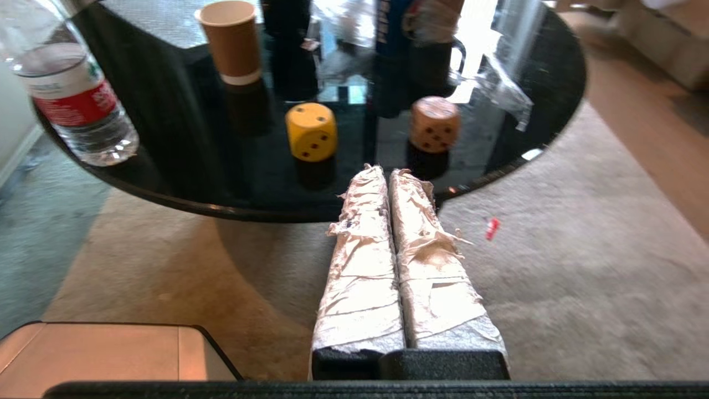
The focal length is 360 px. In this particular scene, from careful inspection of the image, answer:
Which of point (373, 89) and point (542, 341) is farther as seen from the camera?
point (542, 341)

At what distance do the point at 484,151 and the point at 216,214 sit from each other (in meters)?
0.324

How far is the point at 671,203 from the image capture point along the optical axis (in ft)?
3.126

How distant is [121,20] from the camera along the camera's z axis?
0.650m

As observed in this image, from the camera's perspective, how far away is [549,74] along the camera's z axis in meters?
0.557

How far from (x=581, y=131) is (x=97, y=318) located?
1.401m

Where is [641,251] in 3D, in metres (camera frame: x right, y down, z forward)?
(0.688, 0.115, 0.849)

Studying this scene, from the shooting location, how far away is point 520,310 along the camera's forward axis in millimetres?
746

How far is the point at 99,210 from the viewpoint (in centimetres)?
91.2

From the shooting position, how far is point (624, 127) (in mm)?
1163

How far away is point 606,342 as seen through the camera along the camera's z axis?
70.4 centimetres

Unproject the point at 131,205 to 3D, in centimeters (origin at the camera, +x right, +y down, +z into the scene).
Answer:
(-58.6, 0.4, 92.5)

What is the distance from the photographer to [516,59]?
0.588 m

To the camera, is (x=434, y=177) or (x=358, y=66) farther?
(x=358, y=66)

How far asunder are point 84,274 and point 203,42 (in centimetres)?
59.4

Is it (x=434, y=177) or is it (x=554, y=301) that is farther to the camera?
(x=554, y=301)

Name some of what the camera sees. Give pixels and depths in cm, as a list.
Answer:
- yellow die (311, 131): 38.4 cm
- tan die (434, 123): 40.1 cm

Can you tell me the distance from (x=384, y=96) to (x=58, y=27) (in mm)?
367
